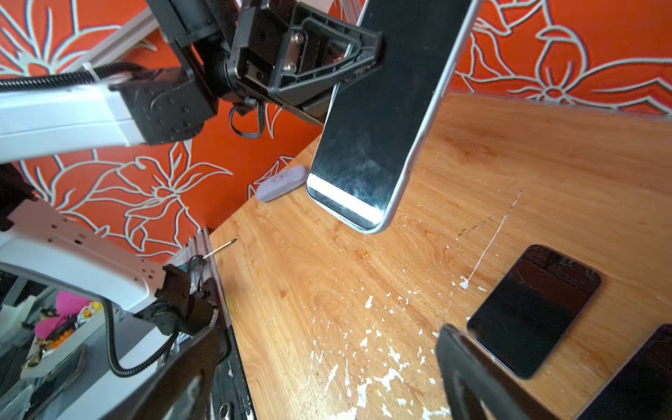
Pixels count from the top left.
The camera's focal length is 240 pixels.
What's the camera's distance to the phone in m? Digits only.
=> 0.149
How much should the hand move up or down, in its own frame, to line up with the phone in m? Digits only. Positive means down.
=> -0.061
Is it a move to the right to line the TCP up with the phone? (Y/N)
=> Y.
